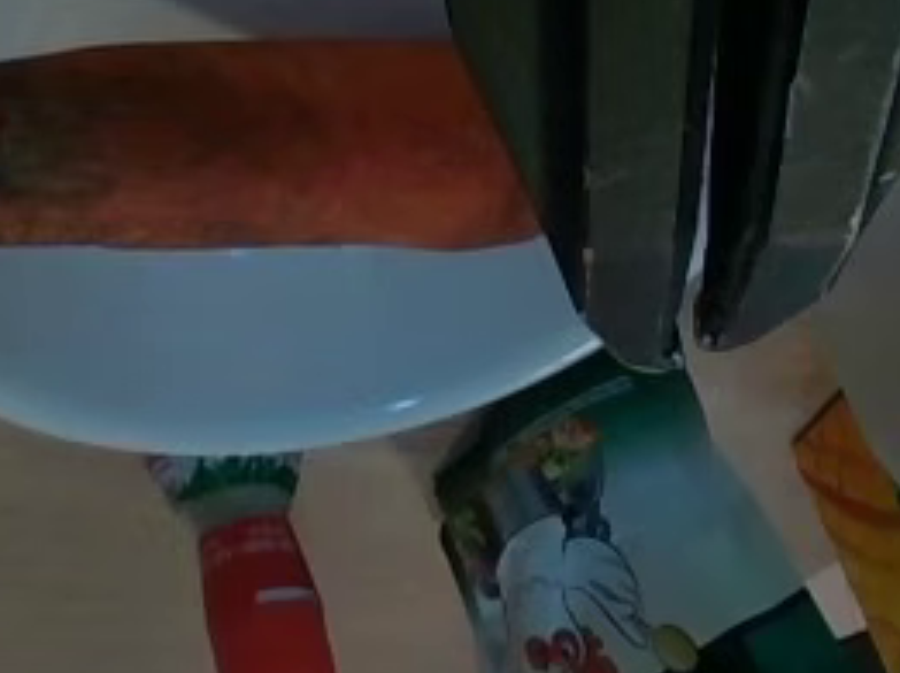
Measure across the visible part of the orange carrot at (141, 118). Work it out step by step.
Actual span ≈ 2.9 cm
Edges: (141, 46), (141, 246)
Span in the image = 246 - 46 = 200 px
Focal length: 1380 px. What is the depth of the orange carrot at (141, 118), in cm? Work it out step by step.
Depth = focal length × actual span / span in the image = 1380 × 2.9 / 200 = 20.0 cm
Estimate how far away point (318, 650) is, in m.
0.34
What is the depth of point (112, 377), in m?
0.26
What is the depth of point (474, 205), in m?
0.24
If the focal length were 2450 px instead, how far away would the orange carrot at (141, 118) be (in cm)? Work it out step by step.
Depth = focal length × actual span / span in the image = 2450 × 2.9 / 200 = 35.5 cm
